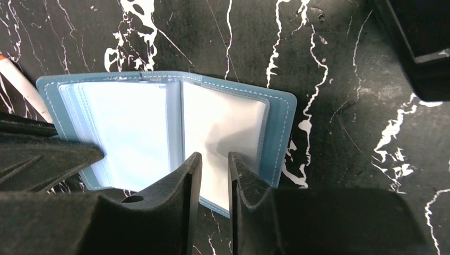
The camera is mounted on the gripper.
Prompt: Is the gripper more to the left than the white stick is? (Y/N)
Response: N.

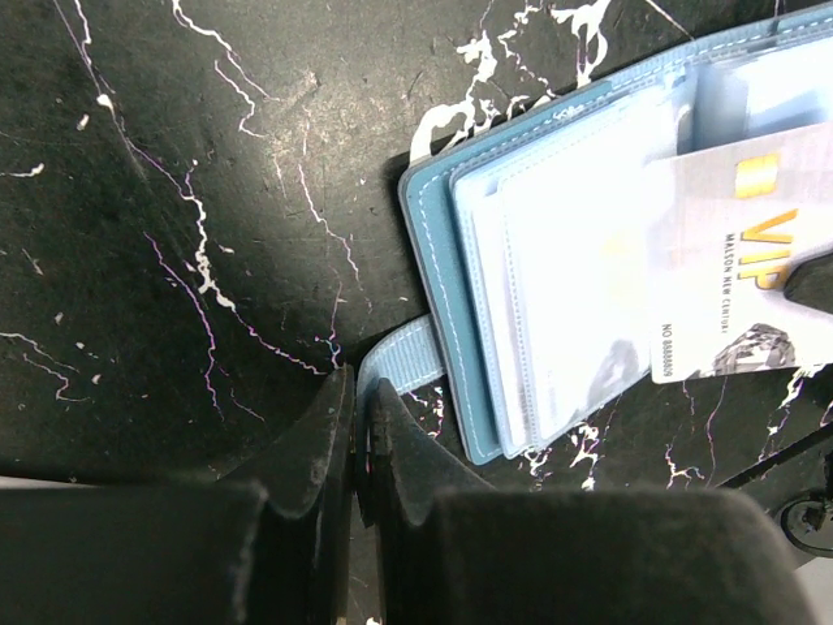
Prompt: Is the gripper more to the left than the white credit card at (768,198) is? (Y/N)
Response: Y.

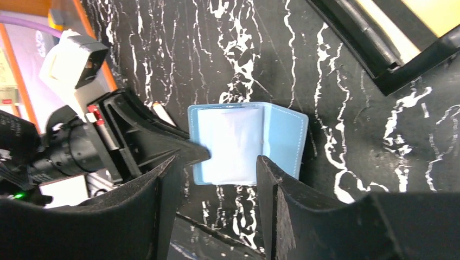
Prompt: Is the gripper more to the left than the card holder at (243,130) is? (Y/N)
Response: Y.

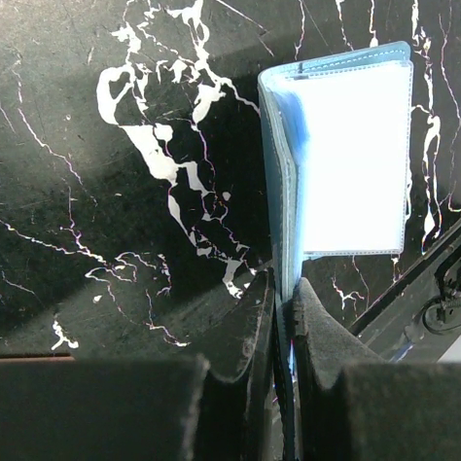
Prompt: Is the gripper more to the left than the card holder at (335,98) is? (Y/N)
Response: Y.

